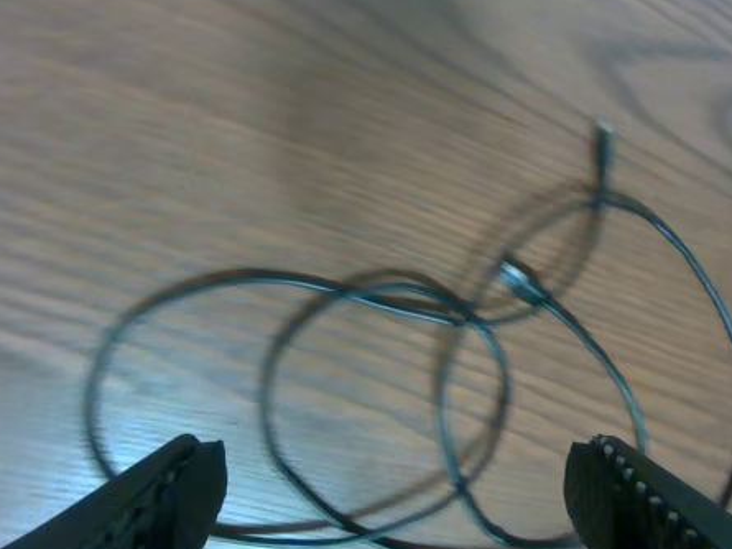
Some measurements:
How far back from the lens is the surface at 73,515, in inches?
2.6 in

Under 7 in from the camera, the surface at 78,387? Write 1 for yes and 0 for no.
0

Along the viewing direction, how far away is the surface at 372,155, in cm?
28.8 cm

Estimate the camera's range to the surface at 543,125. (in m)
0.308 m

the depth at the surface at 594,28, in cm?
31.5 cm

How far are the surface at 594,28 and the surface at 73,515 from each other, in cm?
35.2 cm

